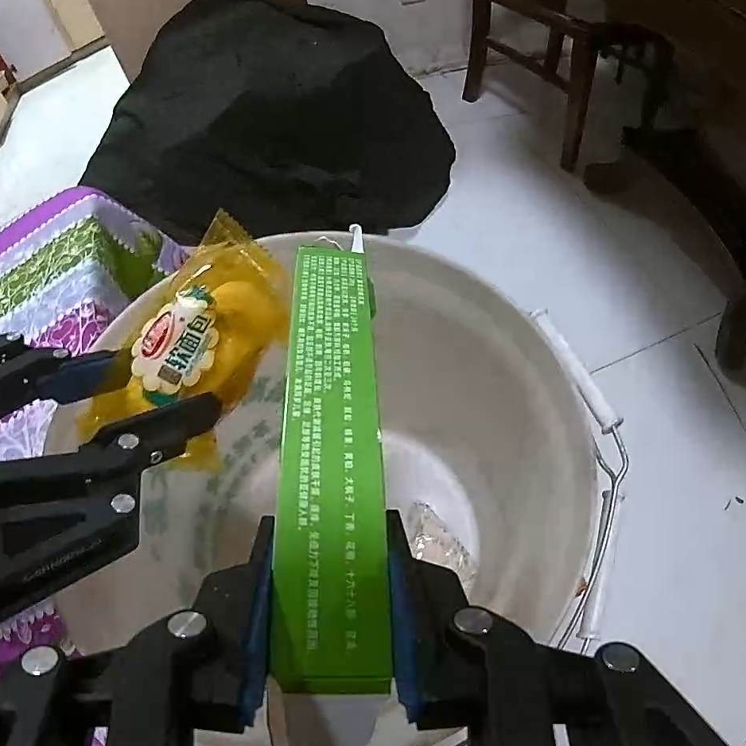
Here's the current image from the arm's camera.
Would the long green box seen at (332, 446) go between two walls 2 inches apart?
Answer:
yes
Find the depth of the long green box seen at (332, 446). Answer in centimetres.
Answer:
That's 11.6 centimetres.
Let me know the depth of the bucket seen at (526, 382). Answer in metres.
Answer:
The bucket seen at (526, 382) sits about 0.207 metres away.
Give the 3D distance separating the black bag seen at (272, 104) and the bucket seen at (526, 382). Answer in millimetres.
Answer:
My estimate is 922 millimetres.
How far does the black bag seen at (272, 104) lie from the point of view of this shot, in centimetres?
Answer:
Close to 85.2 centimetres.
